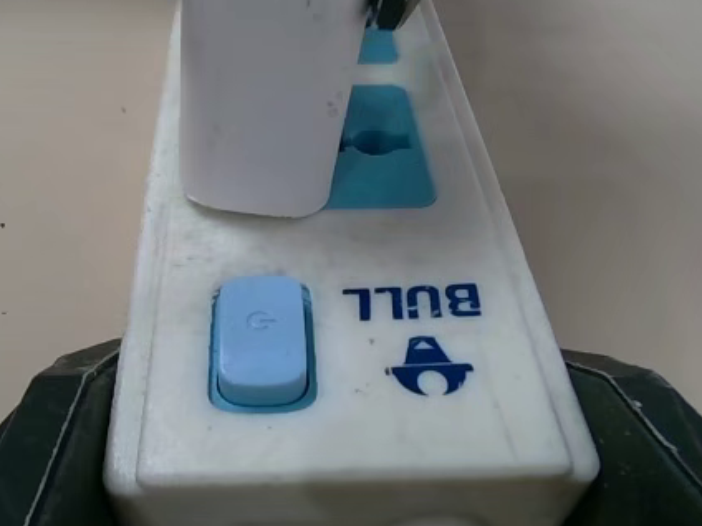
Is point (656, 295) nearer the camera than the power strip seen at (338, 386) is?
No
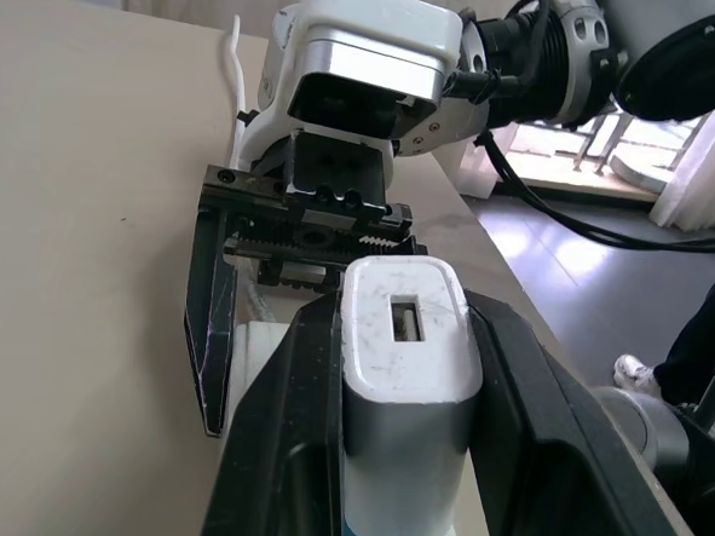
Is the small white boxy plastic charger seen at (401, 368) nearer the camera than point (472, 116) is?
Yes
